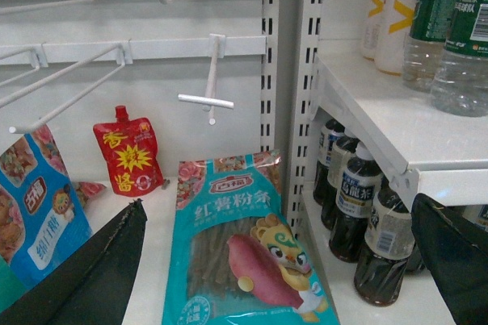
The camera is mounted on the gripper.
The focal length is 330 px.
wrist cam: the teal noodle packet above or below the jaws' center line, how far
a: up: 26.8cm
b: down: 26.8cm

b

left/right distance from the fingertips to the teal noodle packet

Left: 0.6cm.

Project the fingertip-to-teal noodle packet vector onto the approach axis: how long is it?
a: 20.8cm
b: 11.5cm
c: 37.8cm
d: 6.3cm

a

